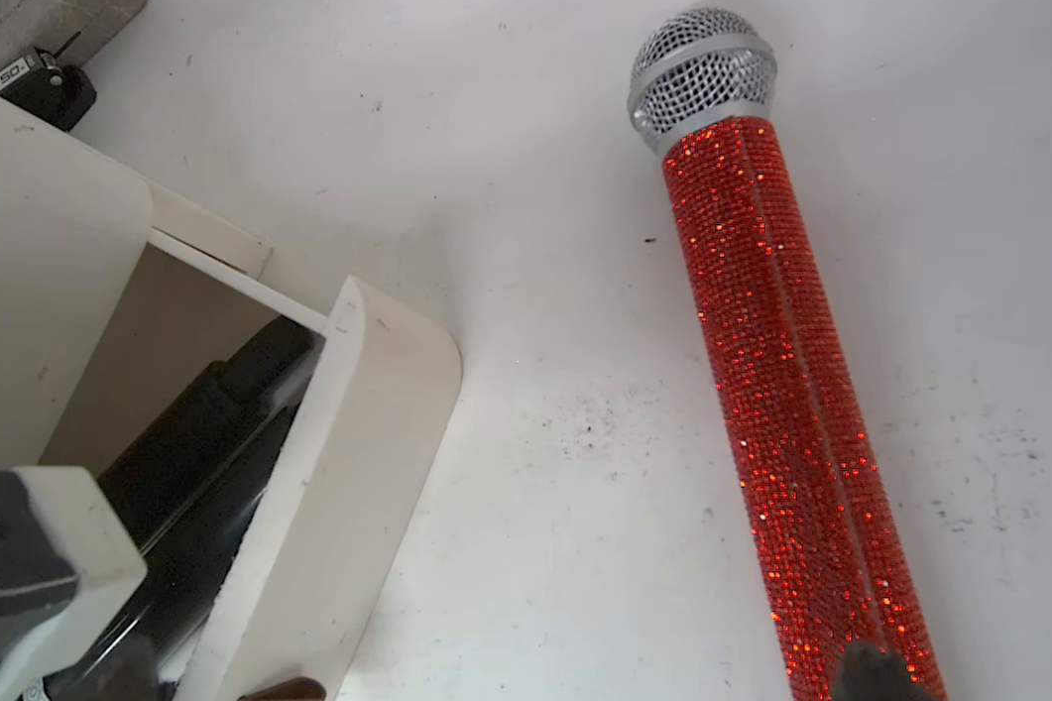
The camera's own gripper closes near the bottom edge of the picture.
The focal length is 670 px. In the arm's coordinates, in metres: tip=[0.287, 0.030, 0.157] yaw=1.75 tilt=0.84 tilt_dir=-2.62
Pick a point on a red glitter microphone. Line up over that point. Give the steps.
Red glitter microphone: at (839, 583)
Where the gripper would land: (644, 595)
Offset right in the image ≈ 0.057 m
Offset up in the image ≈ 0.007 m
Image right, in the arm's axes = (cos(yaw), sin(yaw)) = (cos(1.75), sin(1.75)) = (-0.178, 0.984)
Image up, in the arm's axes = (-sin(yaw), cos(yaw)) = (-0.984, -0.178)
Move = offset right × image right + offset up × image up = 0.057 × (-0.178, 0.984) + 0.007 × (-0.984, -0.178) = (-0.017, 0.055) m
Target = tip + move = (0.287, 0.030) + (-0.017, 0.055) = (0.270, 0.085) m
Distance to move = √((-0.017)² + 0.055²) = 0.058 m
Lined up to begin with (within 0.02 m)? 0.058 ≥ 0.02, so no
